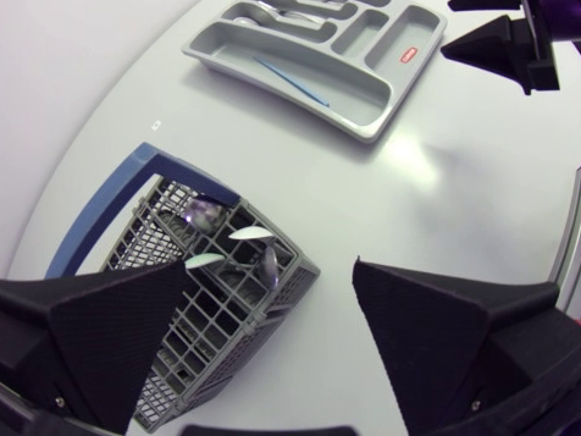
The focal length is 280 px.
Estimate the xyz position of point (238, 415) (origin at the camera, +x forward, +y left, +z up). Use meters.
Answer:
(0.263, 0.055, -0.236)

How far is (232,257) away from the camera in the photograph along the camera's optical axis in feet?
0.622

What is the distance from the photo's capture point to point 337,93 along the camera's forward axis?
13.51 inches

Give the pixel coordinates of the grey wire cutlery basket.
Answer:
[209, 318]

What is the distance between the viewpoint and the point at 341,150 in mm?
321

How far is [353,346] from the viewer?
0.261m

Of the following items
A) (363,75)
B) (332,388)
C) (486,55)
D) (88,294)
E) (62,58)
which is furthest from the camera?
(62,58)

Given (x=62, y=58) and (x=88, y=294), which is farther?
(x=62, y=58)

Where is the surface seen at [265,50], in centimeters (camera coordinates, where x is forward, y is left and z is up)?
(38.7, 3.6, 26.9)

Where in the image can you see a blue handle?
[98,218]

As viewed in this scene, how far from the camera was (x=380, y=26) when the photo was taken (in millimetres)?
340

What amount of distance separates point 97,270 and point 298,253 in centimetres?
38.0

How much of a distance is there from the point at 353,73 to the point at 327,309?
283 mm

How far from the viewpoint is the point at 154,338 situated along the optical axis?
0.079 metres

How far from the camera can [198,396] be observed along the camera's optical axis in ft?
0.633

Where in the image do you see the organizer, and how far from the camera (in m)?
[378, 59], 0.329 m

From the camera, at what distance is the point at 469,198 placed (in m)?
0.267

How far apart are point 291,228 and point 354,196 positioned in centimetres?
8.0

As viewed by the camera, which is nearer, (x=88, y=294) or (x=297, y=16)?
(x=88, y=294)

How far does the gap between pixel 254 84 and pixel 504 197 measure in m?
0.381
